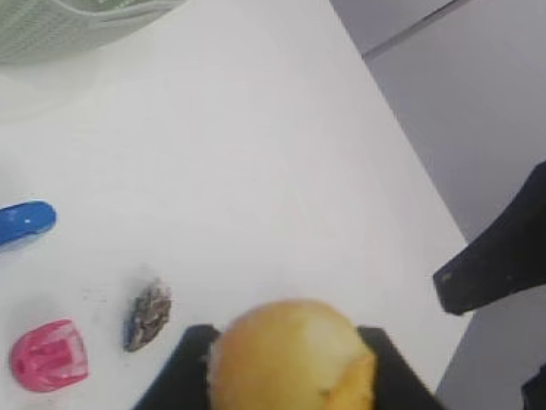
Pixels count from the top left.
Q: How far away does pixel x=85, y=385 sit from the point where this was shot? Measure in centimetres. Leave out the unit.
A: 42.7
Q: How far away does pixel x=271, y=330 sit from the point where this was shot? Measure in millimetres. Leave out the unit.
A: 95
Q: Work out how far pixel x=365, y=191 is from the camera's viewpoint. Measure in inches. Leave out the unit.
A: 29.2
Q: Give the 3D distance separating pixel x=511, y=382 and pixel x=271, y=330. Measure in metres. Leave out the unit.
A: 1.098
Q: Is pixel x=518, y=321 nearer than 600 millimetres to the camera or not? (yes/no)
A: no
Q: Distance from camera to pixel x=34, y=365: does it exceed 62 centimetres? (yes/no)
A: no
